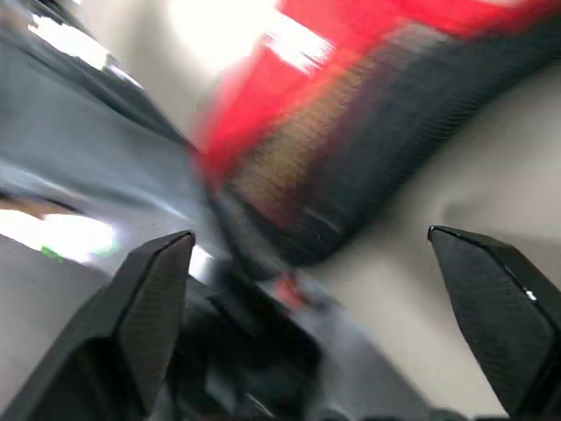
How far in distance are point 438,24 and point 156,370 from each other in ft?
0.42

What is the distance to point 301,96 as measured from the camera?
14.1cm

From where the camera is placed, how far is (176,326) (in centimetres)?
8.7

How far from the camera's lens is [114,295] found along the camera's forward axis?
0.06m

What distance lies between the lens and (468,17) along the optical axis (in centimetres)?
11.0

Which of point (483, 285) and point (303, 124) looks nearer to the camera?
point (483, 285)

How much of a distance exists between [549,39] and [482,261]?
0.257ft

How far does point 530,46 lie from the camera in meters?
0.10

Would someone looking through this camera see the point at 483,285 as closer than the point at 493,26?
Yes

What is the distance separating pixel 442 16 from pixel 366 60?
0.087 ft

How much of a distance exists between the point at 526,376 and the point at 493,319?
0.039 feet

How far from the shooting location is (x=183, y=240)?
0.305 ft

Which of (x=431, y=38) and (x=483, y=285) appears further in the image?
(x=431, y=38)

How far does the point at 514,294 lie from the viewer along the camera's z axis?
0.07 metres

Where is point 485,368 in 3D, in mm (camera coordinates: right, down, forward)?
(49, 37, 76)

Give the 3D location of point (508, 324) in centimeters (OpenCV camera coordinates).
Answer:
(4.8, 2.4, 6.8)

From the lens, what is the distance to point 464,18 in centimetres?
11.0

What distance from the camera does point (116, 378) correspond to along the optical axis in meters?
0.06

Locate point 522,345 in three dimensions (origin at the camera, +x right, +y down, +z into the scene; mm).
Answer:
(48, 27, 64)
